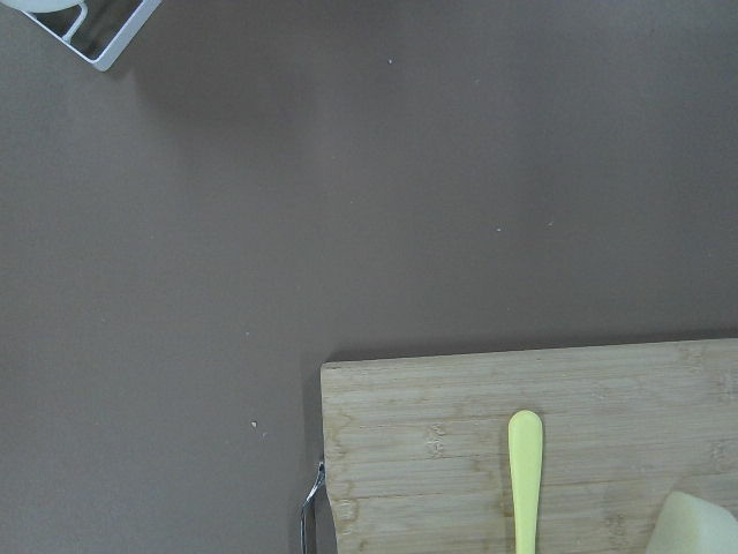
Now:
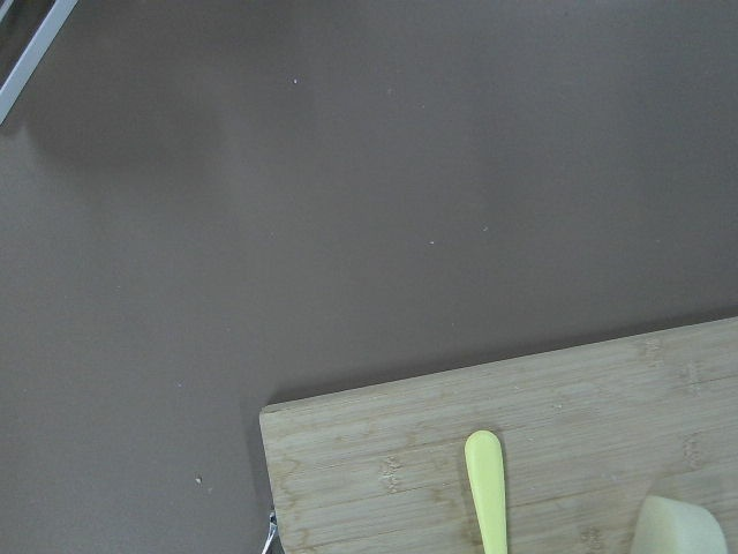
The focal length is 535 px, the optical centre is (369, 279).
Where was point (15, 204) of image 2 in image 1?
[114, 146]
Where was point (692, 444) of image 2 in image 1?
[720, 449]
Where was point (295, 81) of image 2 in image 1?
[388, 61]
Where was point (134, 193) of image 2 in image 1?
[225, 149]
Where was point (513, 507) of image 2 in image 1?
[546, 485]
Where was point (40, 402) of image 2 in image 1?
[117, 333]
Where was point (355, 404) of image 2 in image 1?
[411, 371]
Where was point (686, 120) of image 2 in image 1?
out of view
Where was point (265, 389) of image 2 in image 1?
[326, 347]
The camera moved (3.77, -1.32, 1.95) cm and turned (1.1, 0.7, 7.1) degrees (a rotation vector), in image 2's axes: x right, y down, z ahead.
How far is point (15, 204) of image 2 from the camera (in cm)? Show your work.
Same point in image 1: (114, 146)
Lens distortion: small
With the camera's turn undone = (114, 146) rotated by (-1.1, -0.7, -7.1) degrees = (93, 189)
Parallax in x = 93 - 15 = 78 px
Pixels from centre = 93 - 369 = -276 px
Depth = (focal length * move right - pixels from centre * move ahead) / parallax = (535 * 3.77 - (-276) * 1.95) / 78 = (2016.95 - (-538.2)) / 78 = 2555.15 / 78 = 32.8 cm
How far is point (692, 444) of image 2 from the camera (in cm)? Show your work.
Same point in image 1: (720, 449)
Lens distortion: small
With the camera's turn undone = (720, 449) rotated by (-1.1, -0.7, -7.1) degrees = (731, 415)
Parallax in x = 731 - 692 = 39 px
Pixels from centre = 731 - 369 = 362 px
Depth = (focal length * move right - pixels from centre * move ahead) / parallax = (535 * 3.77 - 362 * 1.95) / 39 = (2016.95 - 705.9) / 39 = 1311.05 / 39 = 33.6 cm
